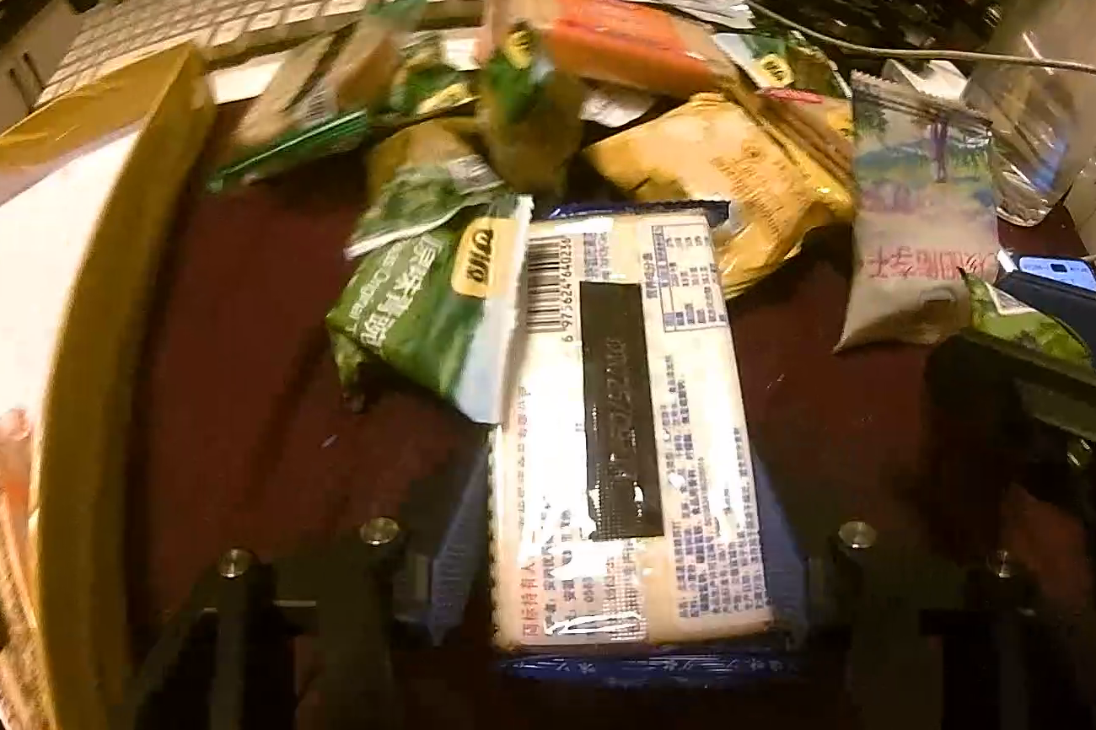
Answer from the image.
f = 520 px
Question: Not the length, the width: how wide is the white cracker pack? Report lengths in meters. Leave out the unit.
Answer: 0.054

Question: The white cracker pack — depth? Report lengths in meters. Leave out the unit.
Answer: 0.108

